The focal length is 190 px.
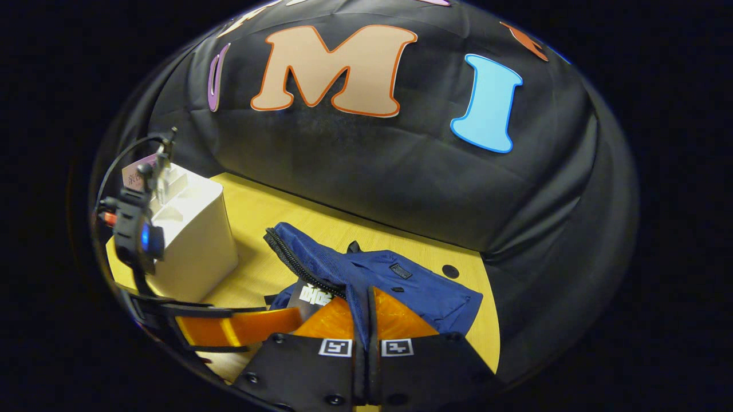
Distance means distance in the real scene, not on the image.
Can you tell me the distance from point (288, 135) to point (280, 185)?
18.9cm

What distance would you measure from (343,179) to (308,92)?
26.5 cm

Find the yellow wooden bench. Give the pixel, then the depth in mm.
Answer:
(257, 217), 445 mm

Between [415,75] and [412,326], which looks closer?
[412,326]

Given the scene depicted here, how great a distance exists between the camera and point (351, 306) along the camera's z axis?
0.102 metres

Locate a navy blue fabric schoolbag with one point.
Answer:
(401, 280)

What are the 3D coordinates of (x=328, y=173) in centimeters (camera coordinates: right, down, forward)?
(-10.0, -11.1, 46.0)

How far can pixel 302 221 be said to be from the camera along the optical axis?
1.602ft

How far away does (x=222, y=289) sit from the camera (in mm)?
231

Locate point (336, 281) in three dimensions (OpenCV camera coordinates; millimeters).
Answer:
(-22, 58, 124)

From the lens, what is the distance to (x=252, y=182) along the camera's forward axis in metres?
0.605

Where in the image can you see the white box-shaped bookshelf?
(194,234)

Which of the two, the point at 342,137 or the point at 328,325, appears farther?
the point at 342,137

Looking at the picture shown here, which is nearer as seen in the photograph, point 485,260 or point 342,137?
point 342,137

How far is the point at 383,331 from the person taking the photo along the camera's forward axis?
77 mm

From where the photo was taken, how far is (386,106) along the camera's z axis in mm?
337

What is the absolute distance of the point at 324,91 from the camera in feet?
1.035

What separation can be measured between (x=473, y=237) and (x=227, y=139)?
2.843 ft

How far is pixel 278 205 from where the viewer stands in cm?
52.2

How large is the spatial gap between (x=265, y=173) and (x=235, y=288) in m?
0.400
